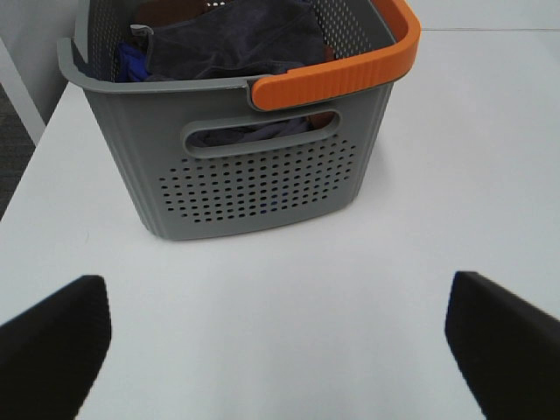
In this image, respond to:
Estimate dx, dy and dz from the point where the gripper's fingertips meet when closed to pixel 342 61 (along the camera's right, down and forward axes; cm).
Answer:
(4.3, -11.9, 17.2)

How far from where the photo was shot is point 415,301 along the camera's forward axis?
0.388 meters

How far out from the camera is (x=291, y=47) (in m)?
0.526

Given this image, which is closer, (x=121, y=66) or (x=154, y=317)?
(x=154, y=317)

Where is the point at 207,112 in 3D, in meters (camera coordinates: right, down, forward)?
(-0.048, -0.054, 0.295)

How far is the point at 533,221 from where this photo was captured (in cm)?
44.9

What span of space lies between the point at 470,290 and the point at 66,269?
38.8 centimetres

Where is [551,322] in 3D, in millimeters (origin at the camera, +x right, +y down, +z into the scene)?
(57, 27, 91)

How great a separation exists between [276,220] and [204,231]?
71mm

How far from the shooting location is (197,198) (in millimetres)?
370

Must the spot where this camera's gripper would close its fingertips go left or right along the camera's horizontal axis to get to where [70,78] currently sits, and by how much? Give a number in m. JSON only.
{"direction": "left", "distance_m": 0.131}

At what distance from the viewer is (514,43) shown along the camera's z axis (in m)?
0.680

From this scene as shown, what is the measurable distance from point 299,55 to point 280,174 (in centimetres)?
21.6

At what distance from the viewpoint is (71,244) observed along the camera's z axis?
424 millimetres

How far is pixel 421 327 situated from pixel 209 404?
0.607 feet

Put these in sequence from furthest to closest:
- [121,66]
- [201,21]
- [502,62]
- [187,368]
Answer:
[502,62]
[201,21]
[121,66]
[187,368]

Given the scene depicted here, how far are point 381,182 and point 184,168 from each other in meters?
0.236

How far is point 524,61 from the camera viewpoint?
64.4 centimetres

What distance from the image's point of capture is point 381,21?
38.1 centimetres

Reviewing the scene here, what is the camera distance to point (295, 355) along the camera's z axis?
0.355 metres

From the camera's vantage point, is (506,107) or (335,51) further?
(506,107)

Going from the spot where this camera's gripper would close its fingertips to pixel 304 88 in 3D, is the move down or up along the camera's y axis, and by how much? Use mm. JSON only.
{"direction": "up", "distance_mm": 100}

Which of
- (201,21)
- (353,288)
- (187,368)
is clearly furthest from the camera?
(201,21)

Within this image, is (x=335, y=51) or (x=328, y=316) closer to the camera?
(x=328, y=316)

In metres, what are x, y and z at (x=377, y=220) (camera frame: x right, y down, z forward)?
(0.103, 0.031, 0.446)

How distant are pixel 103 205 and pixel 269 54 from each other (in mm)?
259

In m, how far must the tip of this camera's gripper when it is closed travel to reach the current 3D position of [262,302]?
0.274
